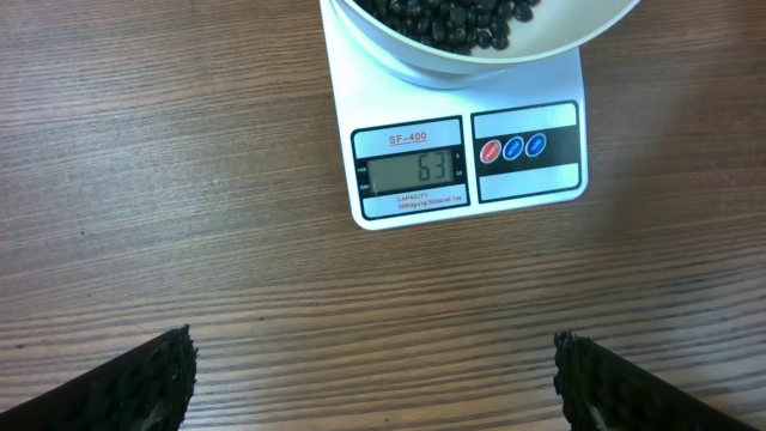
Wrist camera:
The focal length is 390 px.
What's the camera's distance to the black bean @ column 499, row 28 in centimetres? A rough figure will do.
21
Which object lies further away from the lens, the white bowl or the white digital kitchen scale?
white digital kitchen scale
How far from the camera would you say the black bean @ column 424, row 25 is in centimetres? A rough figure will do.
20
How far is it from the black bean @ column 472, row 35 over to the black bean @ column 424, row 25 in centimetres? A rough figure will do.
3
